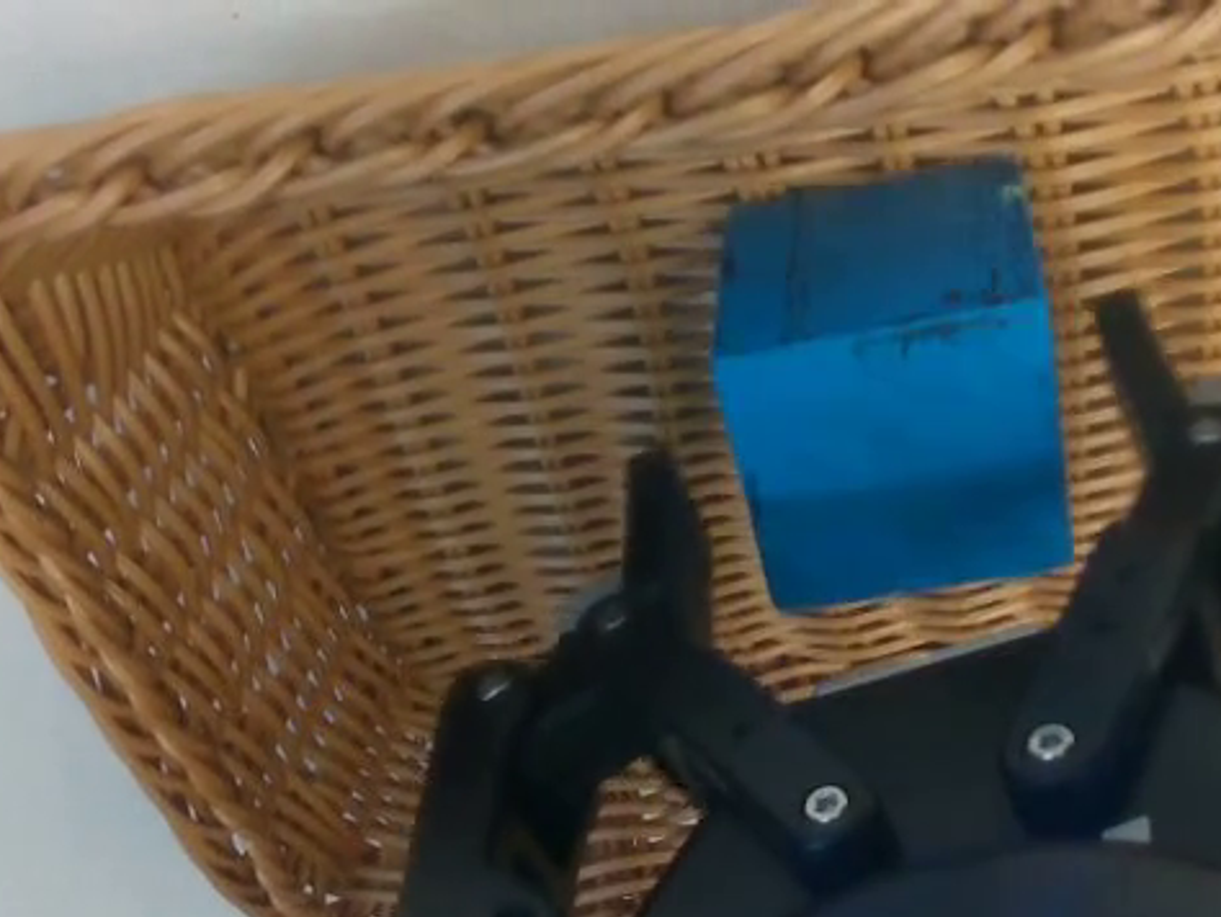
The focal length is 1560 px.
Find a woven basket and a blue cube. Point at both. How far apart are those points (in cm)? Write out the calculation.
Woven basket: at (269, 439), depth ≈ 30.7 cm
Blue cube: at (897, 387), depth ≈ 22.8 cm
Gap across the image ≈ 11.3 cm
Depth gap = 30.7 − 22.8 = 7.9 cm
Straight-line distance = √(gap across the image² + depth gap²) = √(11.3² + 7.9²) = 13.8 cm
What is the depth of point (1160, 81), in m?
0.250
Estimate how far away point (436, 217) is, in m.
0.271
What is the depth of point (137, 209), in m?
0.217
